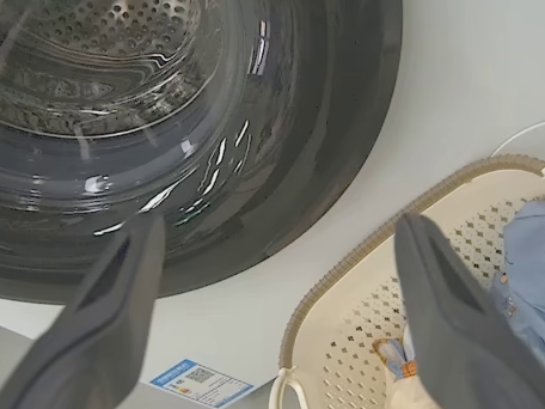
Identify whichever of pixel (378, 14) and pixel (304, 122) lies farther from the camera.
pixel (304, 122)
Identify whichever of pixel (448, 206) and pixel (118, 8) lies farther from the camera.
pixel (448, 206)
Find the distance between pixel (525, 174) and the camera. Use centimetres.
44.7
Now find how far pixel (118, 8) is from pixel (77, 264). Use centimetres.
20.6
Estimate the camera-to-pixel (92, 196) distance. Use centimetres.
47.6
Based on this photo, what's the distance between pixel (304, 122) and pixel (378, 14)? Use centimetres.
9.0
